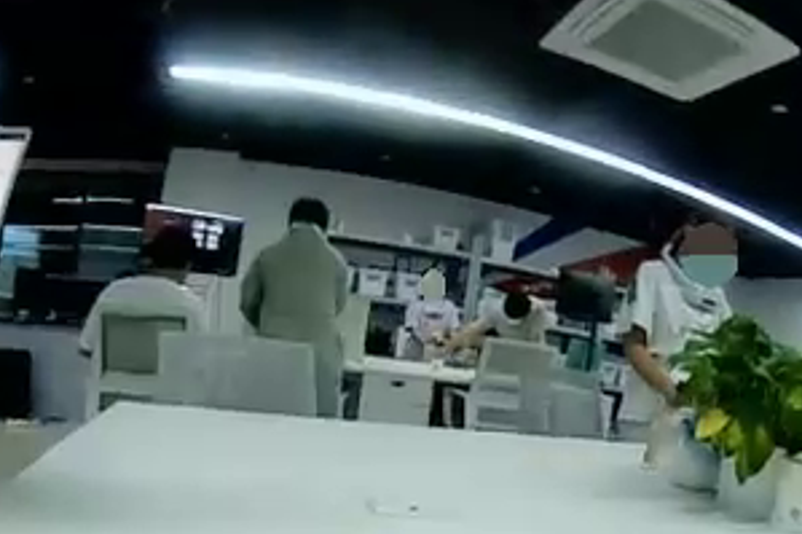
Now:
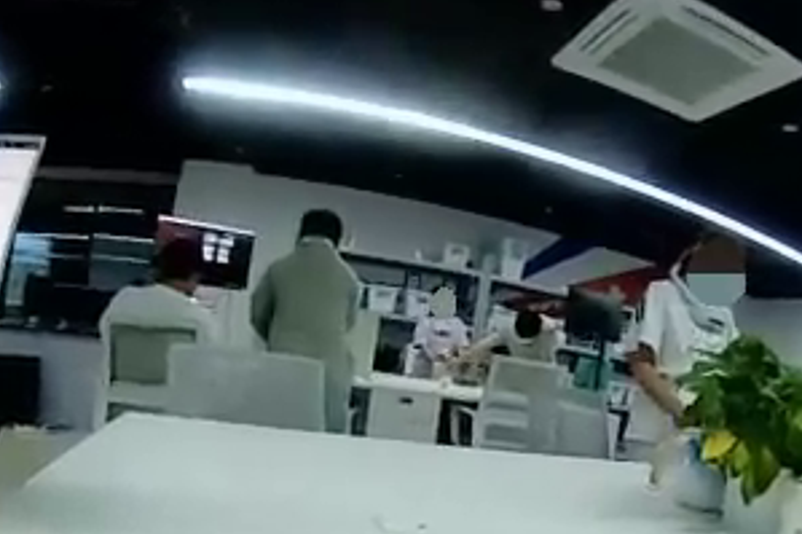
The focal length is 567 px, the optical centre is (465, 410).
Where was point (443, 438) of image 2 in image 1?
[436, 421]
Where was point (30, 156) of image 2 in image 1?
[16, 148]
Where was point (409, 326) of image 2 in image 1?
[399, 309]
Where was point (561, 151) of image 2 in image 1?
[551, 133]
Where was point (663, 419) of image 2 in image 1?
[656, 399]
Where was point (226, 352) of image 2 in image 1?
[216, 340]
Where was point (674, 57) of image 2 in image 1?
[663, 37]
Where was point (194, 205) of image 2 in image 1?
[182, 192]
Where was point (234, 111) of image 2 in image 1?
[220, 98]
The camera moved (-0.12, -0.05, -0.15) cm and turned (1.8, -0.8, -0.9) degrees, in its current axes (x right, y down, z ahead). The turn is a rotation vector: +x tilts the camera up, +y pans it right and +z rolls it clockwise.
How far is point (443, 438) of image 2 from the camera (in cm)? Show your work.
In image 1: (436, 421)
Lens distortion: small
Without the rotation = (436, 421) rotated by (-1.8, 0.8, 0.9) degrees = (444, 438)
Shift in x = 444 - 443 = 1 px, too small to triangulate
Depth by eye ≈ 340.1 cm
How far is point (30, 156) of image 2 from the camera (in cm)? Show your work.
In image 1: (16, 148)
Lens distortion: too large to triangulate
Depth by eye ≈ 41.7 cm
